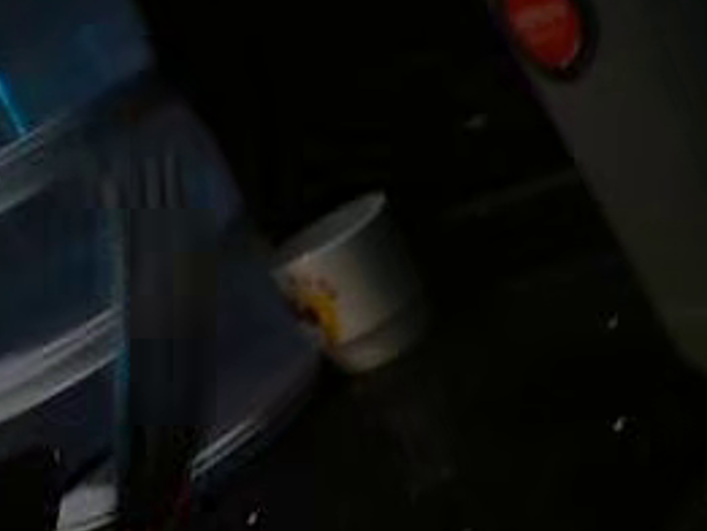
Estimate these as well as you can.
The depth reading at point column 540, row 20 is 39 centimetres.
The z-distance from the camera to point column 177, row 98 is 65 centimetres.
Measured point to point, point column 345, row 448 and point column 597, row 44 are 27 centimetres apart.
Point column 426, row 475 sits 49 centimetres from the camera.
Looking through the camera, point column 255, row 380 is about 63 centimetres away.
